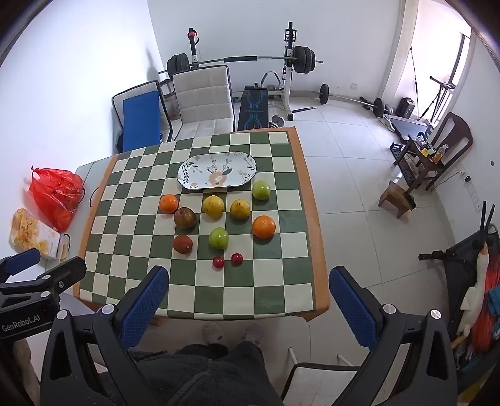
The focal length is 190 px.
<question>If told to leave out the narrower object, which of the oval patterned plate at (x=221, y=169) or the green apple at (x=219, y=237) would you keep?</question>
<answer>The oval patterned plate.</answer>
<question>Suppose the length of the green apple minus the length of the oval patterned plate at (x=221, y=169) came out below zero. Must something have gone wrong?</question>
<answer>No.</answer>
